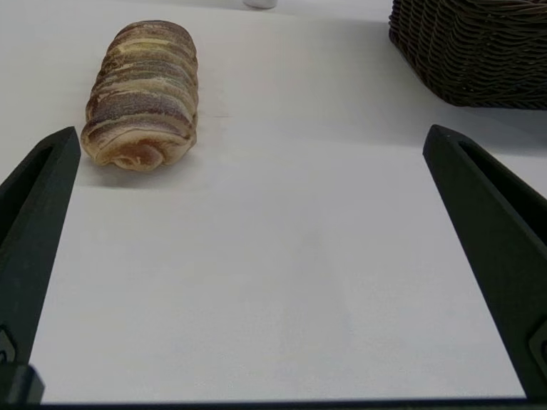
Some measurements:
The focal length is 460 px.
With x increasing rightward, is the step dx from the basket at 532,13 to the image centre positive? No.
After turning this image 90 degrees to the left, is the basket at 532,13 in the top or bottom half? Top.
